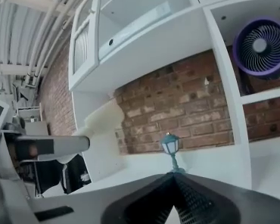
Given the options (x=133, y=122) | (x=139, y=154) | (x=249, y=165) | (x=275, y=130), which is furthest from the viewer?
(x=133, y=122)

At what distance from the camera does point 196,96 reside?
0.525 metres

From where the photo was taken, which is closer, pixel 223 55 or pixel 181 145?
pixel 223 55

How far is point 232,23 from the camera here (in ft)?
0.728

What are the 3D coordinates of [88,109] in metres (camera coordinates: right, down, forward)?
(-0.313, -0.017, 0.701)

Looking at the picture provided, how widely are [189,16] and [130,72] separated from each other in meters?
0.381

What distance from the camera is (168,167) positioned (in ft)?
1.775

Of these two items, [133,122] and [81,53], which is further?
[133,122]

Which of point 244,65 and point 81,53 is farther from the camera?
point 81,53

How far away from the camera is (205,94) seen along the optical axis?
49.6cm

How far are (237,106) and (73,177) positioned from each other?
46.12 inches

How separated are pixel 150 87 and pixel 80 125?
0.456 m

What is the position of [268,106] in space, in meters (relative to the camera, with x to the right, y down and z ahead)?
(0.559, -0.036, 0.302)

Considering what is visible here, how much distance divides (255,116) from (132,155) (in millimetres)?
712

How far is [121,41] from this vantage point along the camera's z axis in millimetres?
376

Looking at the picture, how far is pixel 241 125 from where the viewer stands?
0.562ft

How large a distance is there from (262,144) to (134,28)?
63.9 cm

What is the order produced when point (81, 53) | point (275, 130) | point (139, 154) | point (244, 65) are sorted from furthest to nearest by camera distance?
point (139, 154)
point (81, 53)
point (275, 130)
point (244, 65)

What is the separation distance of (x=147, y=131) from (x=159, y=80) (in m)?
0.325

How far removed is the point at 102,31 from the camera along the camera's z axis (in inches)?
19.84

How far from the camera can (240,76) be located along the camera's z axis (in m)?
0.225

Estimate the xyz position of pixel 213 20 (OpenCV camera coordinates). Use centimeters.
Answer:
(15.8, -22.7, 19.4)

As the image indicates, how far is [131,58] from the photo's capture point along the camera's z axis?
1.497 ft
